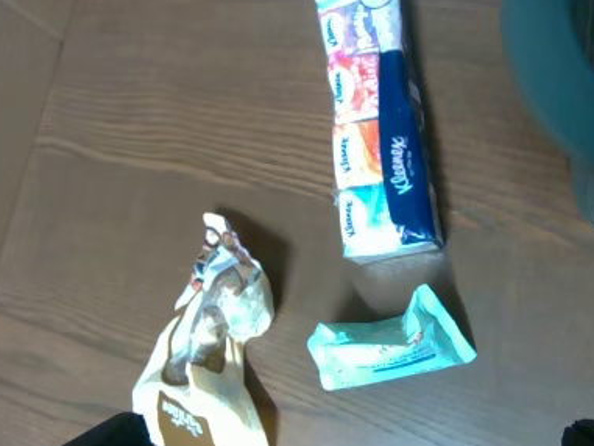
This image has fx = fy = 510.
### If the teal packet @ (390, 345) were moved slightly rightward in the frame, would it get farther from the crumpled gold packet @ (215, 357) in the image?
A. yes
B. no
A

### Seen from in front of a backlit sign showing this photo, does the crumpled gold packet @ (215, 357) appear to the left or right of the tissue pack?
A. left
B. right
A

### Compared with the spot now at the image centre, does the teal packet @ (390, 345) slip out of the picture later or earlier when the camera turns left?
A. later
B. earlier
B

